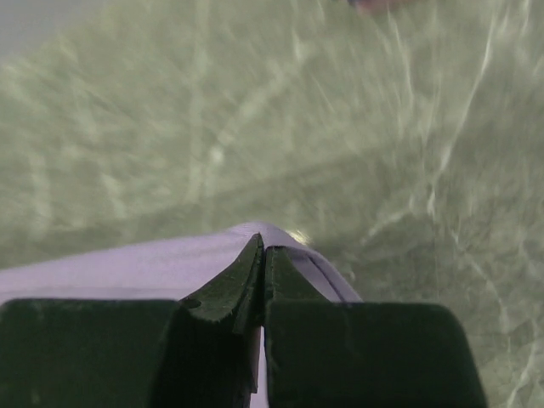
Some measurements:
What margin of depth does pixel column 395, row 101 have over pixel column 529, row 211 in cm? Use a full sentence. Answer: The depth of pixel column 395, row 101 exceeds that of pixel column 529, row 211 by 4.6 centimetres.
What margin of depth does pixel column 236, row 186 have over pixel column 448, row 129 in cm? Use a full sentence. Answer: The depth of pixel column 236, row 186 exceeds that of pixel column 448, row 129 by 6.0 centimetres.
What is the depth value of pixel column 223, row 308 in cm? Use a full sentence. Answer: The camera sees pixel column 223, row 308 at a depth of 7.2 centimetres.
